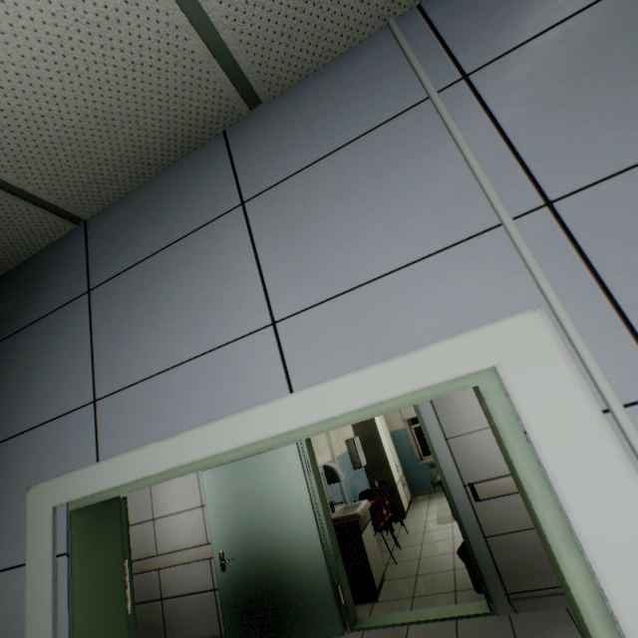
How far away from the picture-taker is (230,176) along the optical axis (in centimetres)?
123

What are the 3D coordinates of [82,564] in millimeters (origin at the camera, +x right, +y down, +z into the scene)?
(-849, 882, 1145)

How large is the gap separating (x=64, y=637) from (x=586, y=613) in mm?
1503

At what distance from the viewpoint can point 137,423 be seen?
44.7 inches

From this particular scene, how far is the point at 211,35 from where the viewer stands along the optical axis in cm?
101

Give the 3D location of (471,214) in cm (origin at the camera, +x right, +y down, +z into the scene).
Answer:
(41, -28, 87)

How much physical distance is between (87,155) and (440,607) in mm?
4845

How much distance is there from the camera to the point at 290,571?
3.75 metres

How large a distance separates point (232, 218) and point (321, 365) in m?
0.65

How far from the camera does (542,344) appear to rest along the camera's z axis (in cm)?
73

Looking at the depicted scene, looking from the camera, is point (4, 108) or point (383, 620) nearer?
point (4, 108)

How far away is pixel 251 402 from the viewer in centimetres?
99

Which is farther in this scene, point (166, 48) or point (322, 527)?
point (322, 527)

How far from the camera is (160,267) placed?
1264 millimetres

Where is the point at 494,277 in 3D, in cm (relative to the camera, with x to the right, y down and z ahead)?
(45, -11, 81)

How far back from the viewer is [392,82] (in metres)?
1.06

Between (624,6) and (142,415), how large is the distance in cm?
187

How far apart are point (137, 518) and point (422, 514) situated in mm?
5231

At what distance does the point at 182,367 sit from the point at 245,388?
27cm

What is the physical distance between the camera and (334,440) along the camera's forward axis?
616 centimetres

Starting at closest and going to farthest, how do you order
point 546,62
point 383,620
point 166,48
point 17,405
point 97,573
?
point 546,62, point 166,48, point 97,573, point 17,405, point 383,620

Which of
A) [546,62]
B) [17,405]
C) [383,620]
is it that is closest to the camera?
[546,62]
